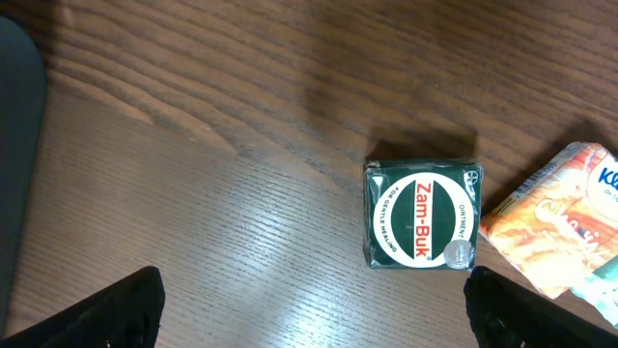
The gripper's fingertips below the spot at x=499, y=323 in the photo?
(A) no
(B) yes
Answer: (A)
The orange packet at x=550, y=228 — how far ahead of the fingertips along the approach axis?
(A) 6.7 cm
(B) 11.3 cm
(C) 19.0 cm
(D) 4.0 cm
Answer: (A)
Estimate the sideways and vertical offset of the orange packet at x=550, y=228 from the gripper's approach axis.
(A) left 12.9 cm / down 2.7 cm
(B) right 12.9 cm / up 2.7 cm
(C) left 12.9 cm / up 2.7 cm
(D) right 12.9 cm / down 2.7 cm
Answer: (D)
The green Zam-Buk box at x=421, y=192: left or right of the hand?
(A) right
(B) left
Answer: (A)
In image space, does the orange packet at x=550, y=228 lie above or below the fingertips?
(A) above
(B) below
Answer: (A)
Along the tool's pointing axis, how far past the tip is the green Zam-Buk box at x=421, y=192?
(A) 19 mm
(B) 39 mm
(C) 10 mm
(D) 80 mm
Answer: (D)
